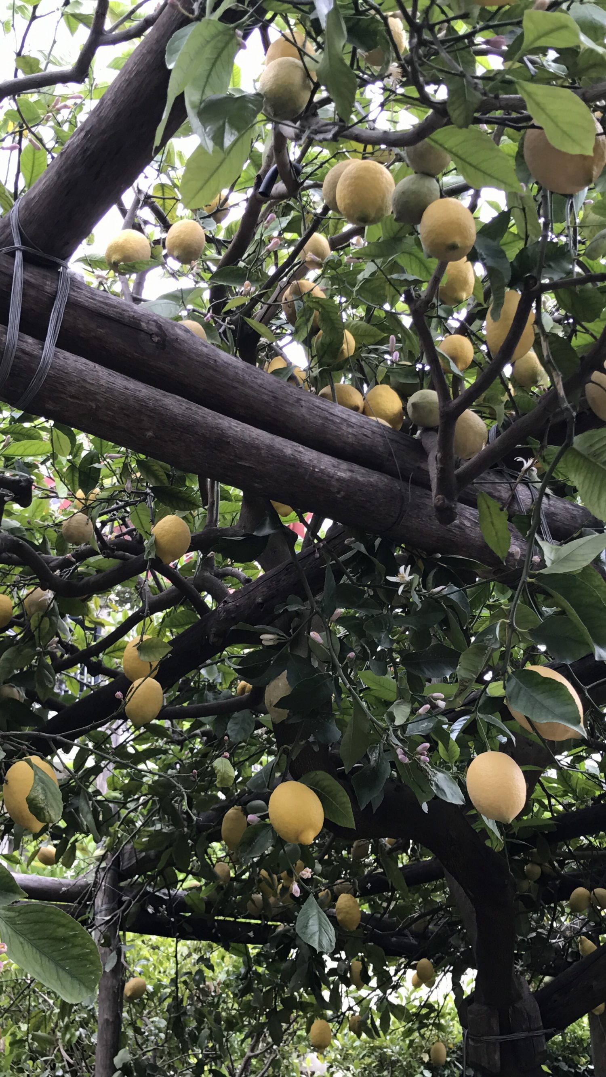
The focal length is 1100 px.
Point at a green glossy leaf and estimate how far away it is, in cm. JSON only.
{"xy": [200, 66], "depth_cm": 94.0}
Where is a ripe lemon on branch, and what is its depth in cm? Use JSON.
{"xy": [496, 786], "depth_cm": 118.5}
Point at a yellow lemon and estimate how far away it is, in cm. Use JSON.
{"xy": [552, 726], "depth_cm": 116.7}
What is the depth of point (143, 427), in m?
1.292
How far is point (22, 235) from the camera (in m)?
1.284
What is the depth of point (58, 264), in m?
1.289
